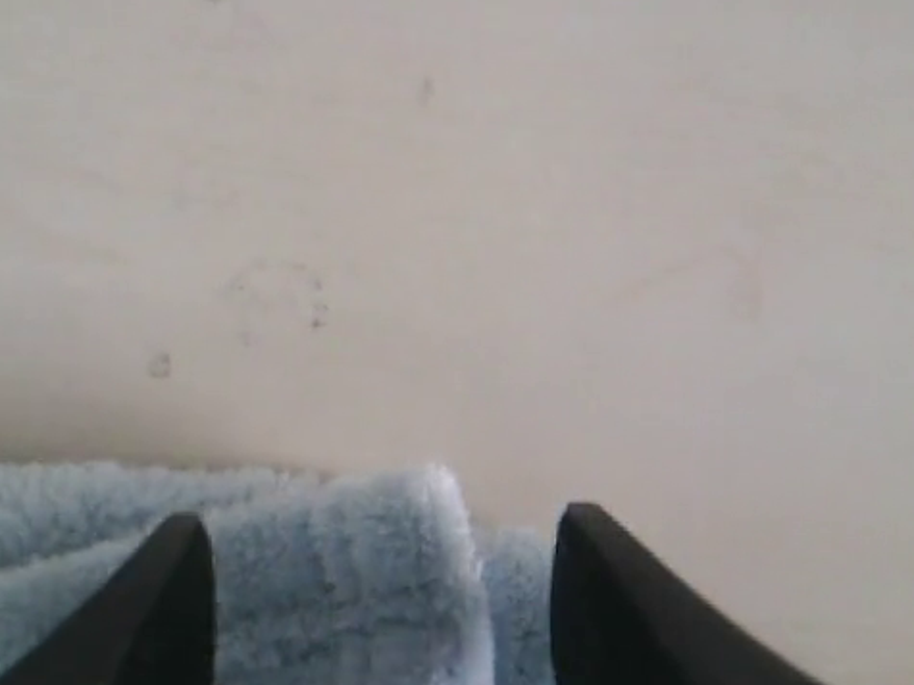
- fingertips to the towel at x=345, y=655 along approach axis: 0.01 m
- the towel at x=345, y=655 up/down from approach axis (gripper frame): 0.02 m down
